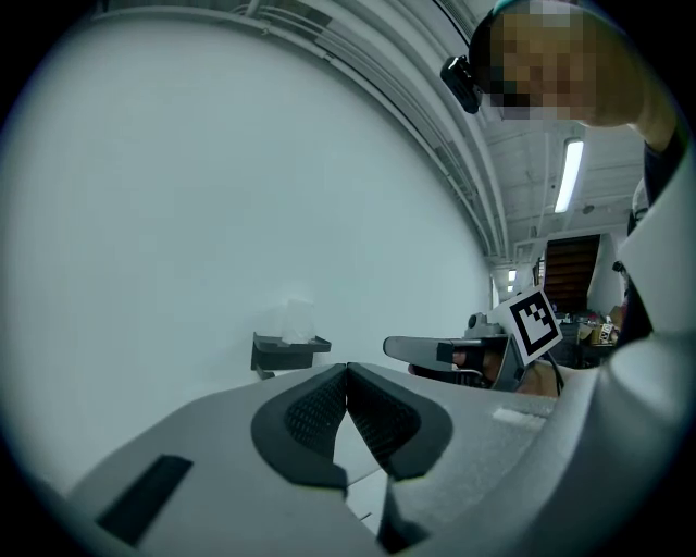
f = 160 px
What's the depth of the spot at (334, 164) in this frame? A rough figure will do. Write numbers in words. fifty-eight centimetres
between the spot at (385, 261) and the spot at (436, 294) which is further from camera the spot at (436, 294)
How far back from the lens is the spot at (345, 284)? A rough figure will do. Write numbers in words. fifty-six centimetres
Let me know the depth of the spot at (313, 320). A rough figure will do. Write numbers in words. forty-eight centimetres
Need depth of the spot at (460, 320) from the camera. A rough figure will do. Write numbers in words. one hundred forty-seven centimetres
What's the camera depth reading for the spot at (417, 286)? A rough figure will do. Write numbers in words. eighty-nine centimetres
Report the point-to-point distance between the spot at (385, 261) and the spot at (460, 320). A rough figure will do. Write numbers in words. one hundred thirty-four centimetres
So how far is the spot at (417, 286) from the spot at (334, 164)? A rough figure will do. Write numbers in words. seventy-four centimetres
